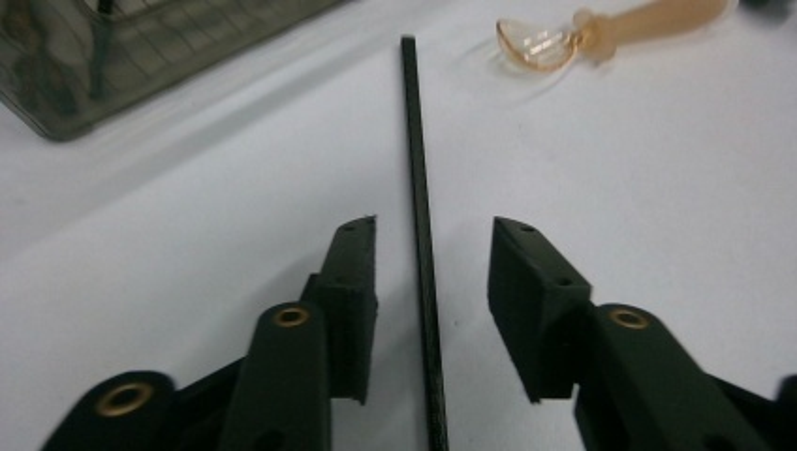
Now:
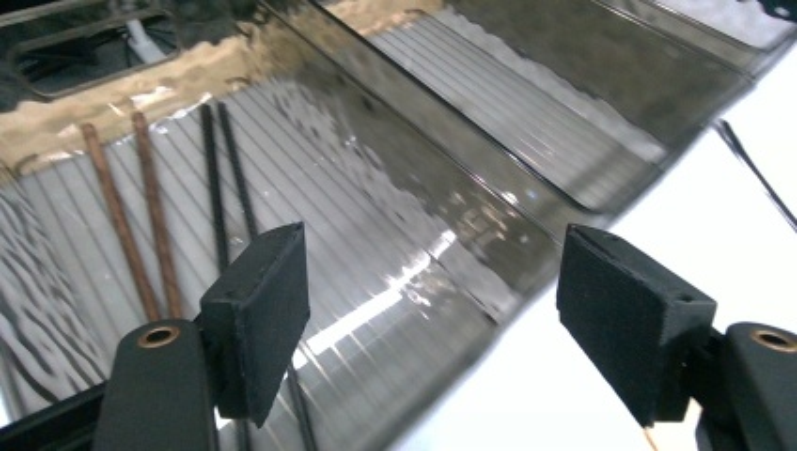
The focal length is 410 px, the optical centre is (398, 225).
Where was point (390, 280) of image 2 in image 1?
out of view
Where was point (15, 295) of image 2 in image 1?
out of view
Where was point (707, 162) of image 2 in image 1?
out of view
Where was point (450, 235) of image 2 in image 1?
out of view
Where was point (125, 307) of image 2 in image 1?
out of view
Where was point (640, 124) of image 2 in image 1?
out of view
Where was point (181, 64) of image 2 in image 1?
out of view
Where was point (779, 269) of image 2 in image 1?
out of view
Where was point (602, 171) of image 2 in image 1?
out of view
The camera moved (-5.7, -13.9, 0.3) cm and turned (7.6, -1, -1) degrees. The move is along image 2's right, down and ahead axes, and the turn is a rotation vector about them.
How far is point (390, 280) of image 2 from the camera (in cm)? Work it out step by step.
In image 1: out of view, so can't triangulate
Depth ~ 21.4 cm
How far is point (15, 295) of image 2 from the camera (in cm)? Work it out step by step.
In image 1: out of view, so can't triangulate
Depth ~ 13.9 cm
